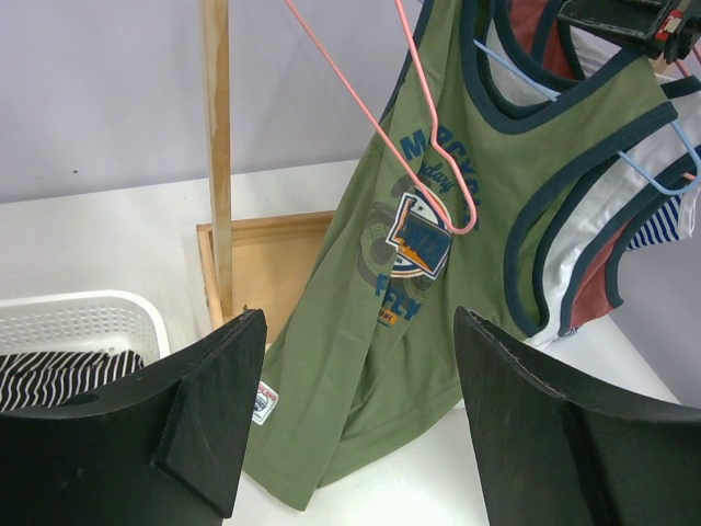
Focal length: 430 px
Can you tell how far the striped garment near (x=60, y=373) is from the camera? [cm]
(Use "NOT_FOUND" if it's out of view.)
about 50 cm
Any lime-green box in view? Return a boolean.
false
